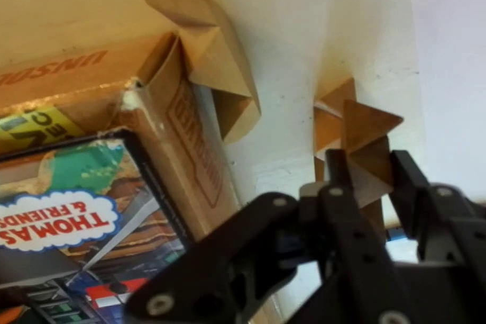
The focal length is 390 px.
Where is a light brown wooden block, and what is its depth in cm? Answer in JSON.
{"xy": [213, 52], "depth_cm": 15.9}
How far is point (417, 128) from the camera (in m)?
0.216
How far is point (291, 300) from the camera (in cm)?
31.3
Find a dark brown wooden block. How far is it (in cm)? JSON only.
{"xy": [370, 126], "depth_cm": 17.3}
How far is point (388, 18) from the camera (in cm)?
17.8
